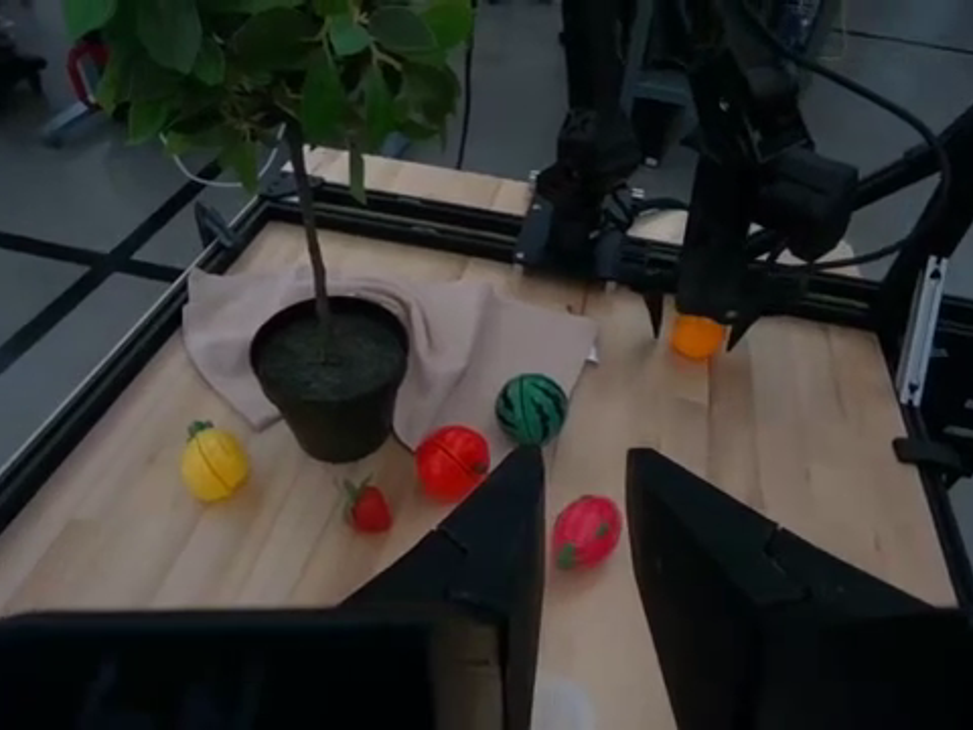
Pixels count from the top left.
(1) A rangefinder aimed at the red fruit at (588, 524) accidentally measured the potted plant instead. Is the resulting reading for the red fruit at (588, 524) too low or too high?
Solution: too low
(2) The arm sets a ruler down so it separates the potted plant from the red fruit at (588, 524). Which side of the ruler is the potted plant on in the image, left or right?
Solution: left
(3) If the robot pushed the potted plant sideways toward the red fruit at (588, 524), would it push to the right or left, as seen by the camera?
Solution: right
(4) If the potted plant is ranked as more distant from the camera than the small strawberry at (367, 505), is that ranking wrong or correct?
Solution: wrong
